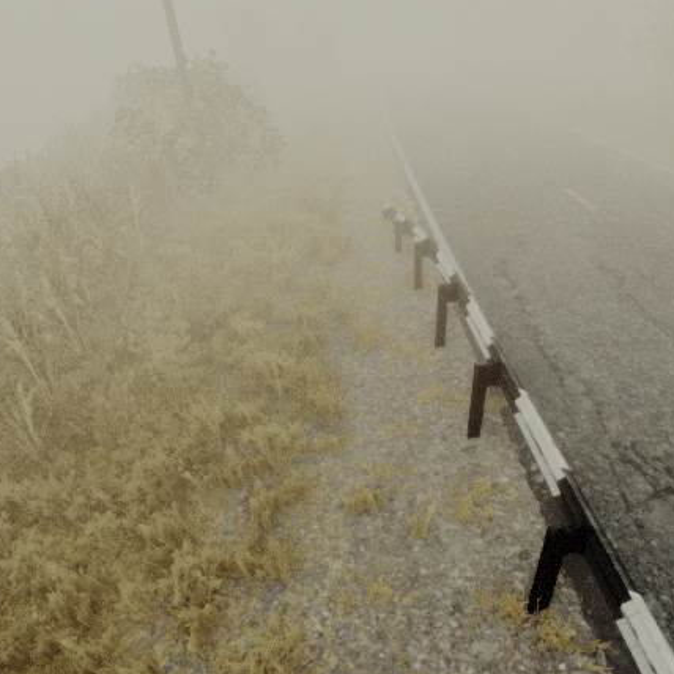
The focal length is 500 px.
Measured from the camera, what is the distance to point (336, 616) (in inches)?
153

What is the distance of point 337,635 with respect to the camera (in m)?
3.76

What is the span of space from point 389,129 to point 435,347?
17785mm

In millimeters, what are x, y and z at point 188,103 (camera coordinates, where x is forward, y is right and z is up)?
(15297, -4387, 6859)

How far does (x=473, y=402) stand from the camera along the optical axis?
5297 mm

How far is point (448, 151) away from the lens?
18.1 metres

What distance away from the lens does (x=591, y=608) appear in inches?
147

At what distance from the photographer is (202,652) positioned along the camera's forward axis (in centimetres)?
371

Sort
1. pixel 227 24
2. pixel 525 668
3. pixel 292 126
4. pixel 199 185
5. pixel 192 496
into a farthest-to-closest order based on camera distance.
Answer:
pixel 227 24
pixel 292 126
pixel 199 185
pixel 192 496
pixel 525 668

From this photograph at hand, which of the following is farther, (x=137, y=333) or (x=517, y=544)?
(x=137, y=333)

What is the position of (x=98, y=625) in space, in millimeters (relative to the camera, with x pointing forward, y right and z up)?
(4071, -1974, -2399)

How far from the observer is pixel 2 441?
574cm

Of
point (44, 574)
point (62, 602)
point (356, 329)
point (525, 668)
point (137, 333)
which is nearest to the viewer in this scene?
point (525, 668)

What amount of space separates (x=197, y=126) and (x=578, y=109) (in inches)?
756

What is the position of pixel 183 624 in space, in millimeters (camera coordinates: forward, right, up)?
(3795, -1186, -2227)

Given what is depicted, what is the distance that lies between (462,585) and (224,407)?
3370 mm

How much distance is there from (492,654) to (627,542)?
1.53m

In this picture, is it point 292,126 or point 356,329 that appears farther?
point 292,126

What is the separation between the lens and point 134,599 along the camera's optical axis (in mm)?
3996

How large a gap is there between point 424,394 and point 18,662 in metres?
4.65

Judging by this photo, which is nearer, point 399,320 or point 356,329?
point 356,329
